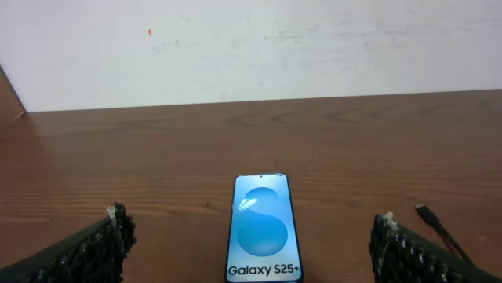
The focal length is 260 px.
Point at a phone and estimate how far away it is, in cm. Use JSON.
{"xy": [263, 259], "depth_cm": 25.4}
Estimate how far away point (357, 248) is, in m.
0.268
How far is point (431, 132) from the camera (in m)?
0.458
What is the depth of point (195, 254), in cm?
27.2
